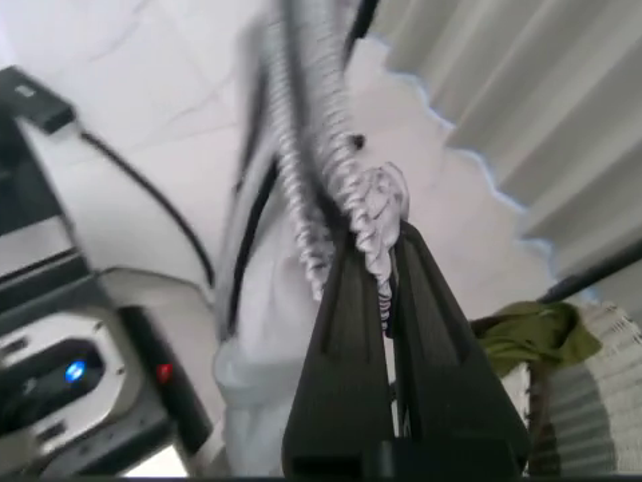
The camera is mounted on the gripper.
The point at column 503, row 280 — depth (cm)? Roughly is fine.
It's roughly 135 cm from the lens.
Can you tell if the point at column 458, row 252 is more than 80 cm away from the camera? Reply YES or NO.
YES.
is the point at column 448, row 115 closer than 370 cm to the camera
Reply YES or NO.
YES.
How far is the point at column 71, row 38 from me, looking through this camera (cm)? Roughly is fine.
Estimated at 135 cm.
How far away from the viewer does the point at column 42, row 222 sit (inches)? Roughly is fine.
It's roughly 21 in from the lens.
